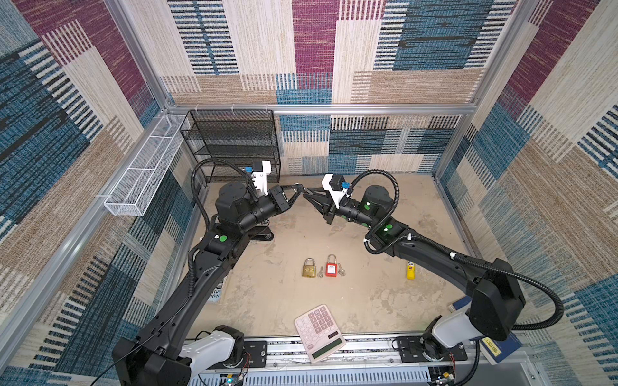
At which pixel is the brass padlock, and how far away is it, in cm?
(308, 271), 90.2 cm
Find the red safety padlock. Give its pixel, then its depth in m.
(331, 266), 0.907 m
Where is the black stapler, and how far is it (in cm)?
(269, 236), 100.1 cm
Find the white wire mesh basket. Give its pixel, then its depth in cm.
(159, 151), 85.4 cm
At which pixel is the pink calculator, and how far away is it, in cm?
(321, 337), 75.7 cm
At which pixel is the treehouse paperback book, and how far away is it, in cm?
(215, 297), 82.7 cm
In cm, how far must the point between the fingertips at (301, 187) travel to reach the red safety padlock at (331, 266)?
38.8
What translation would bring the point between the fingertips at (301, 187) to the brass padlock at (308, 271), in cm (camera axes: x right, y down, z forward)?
1.6, 29.7, 24.2
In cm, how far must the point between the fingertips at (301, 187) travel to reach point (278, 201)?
10.6
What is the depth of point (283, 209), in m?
0.578
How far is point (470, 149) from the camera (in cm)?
103.3
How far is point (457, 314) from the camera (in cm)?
56.0
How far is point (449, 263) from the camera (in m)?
0.487
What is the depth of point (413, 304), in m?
0.843
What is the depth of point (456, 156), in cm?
113.5
